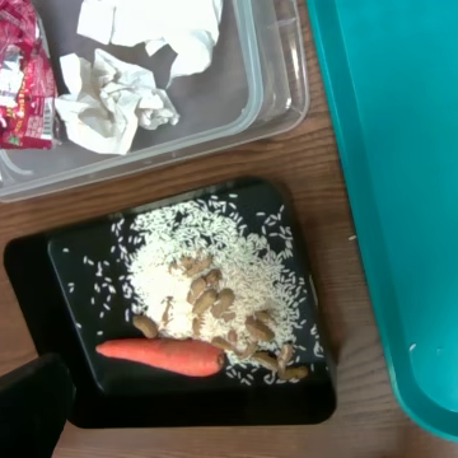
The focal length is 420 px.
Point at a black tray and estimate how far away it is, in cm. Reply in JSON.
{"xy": [132, 395], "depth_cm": 40.4}
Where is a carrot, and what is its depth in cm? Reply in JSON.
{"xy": [192, 358], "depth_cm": 34.5}
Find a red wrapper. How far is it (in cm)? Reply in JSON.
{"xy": [22, 93], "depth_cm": 33.0}
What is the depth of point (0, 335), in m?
0.455
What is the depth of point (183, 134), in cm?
32.1
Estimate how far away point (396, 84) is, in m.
0.264
